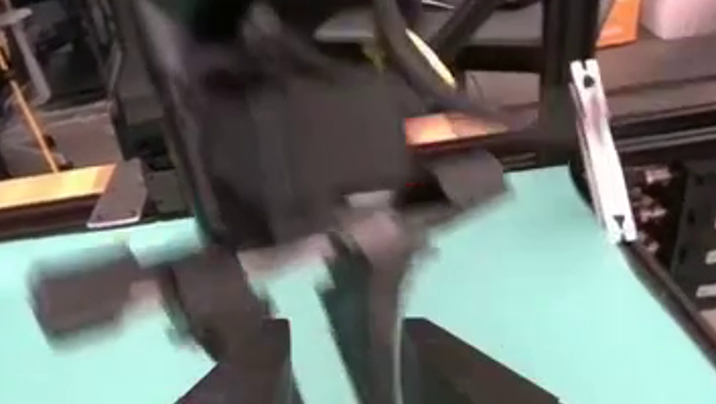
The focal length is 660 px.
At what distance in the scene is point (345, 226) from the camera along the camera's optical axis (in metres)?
0.23

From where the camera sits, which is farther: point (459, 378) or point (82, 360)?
point (82, 360)

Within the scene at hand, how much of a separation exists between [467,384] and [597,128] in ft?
1.70

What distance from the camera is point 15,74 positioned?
2.30m

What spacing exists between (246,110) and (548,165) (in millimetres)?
458

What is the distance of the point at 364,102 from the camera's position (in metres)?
0.19

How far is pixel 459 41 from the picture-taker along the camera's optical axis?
1.807ft

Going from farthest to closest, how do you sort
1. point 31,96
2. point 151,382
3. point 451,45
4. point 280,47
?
point 31,96 > point 451,45 > point 151,382 > point 280,47

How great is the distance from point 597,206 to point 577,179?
0.05 meters

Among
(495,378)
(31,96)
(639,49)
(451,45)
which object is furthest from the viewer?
(639,49)

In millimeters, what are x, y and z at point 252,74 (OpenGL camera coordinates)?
(-35, 42, -214)

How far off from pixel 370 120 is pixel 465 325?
0.30 meters

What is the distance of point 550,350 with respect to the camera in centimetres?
43.8

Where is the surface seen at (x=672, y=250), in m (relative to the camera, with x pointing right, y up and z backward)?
(0.303, -0.048, -0.674)

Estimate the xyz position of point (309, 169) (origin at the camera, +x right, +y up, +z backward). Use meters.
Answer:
(-0.015, 0.010, -0.199)

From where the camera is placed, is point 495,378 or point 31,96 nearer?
point 495,378

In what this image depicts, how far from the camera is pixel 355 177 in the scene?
0.19 m

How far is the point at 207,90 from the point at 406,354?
14.5cm

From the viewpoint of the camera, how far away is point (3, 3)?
88.50 inches

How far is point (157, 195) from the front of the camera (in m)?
0.61

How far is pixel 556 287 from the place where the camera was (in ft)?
1.61

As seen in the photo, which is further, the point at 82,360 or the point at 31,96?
the point at 31,96

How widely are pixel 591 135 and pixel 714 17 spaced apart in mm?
2990
